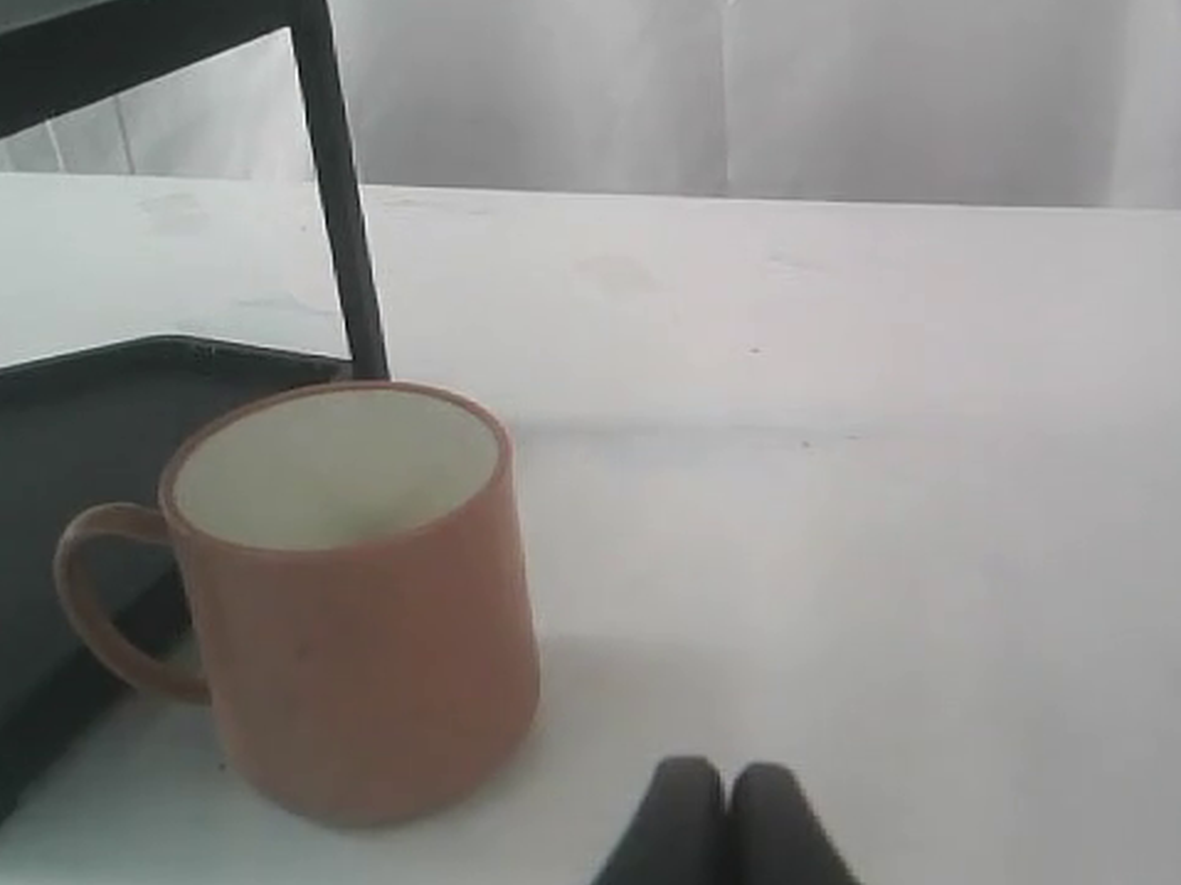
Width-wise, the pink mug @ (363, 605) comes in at 11.3 centimeters.
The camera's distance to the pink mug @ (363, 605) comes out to 27.9 centimeters.
